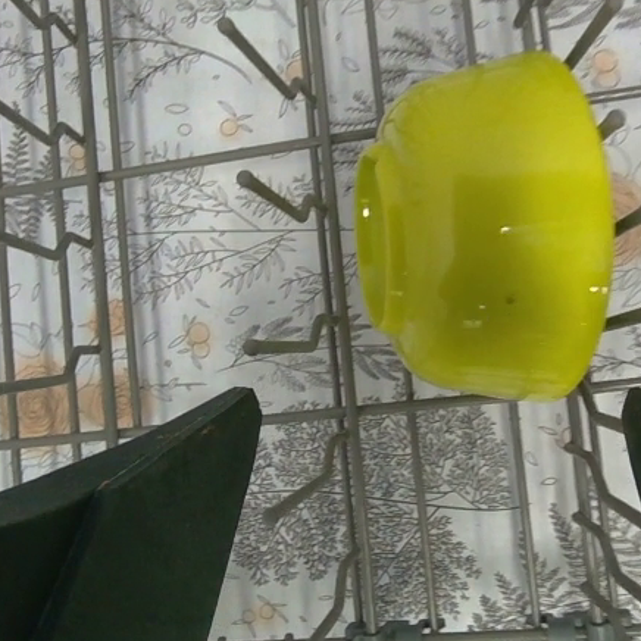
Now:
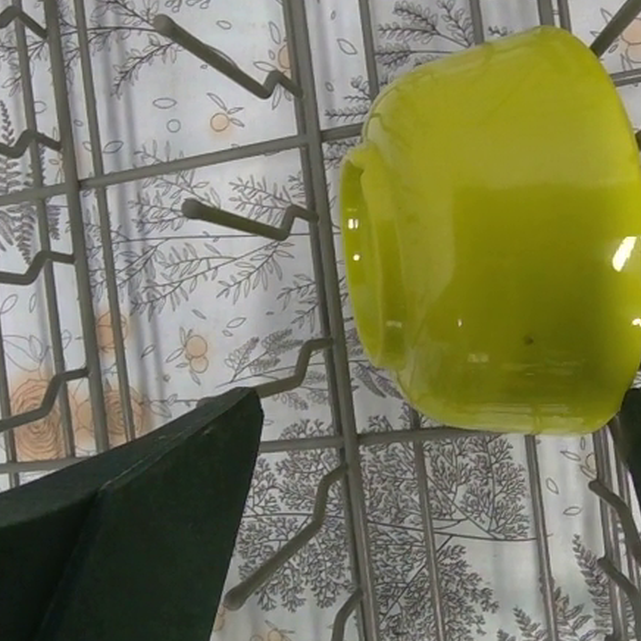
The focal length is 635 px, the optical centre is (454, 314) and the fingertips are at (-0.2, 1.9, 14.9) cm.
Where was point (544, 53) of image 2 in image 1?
[529, 71]
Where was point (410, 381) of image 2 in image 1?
[409, 347]
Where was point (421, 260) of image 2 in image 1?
[423, 240]
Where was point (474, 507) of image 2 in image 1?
[459, 480]
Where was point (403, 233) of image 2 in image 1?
[409, 216]
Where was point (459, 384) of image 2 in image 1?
[452, 347]
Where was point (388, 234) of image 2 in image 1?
[397, 217]
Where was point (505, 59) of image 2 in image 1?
[495, 76]
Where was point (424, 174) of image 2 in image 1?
[429, 168]
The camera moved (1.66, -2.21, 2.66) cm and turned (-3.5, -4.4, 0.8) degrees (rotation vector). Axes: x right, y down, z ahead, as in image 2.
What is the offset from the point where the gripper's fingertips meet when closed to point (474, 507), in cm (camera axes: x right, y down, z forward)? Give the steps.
Same point in image 1: (459, 480)
Lens distortion: small
With the camera's turn undone = (459, 480) rotated by (3.5, 4.4, -0.8) degrees = (510, 439)
Shift in y = 439 − 507 = -68 px
Pixels from centre = 439 − 314 = 125 px
Depth = (focal length × move down − pixels from centre × move ahead) ÷ shift = (635 × (-2.21) − 125 × 2.66) ÷ (-68) = (-1403.35 − 332.5) ÷ (-68) = -1735.85 ÷ (-68) = 25.5 cm
Right of the camera = (x − centre x) × depth ÷ focal length = (474 − 454) × 25.5 ÷ 635 = 0.8 cm
Down from the camera = (y − centre y) × depth ÷ focal length = (507 − 314) × 25.5 ÷ 635 = 7.8 cm
From the fingertips = (right, down, depth) − fingertips = (0.8, 7.8, 25.5) − (-0.2, 1.9, 14.9) = (1.0, 5.9, 10.6) cm
Would closing now pinch that exact spot? no
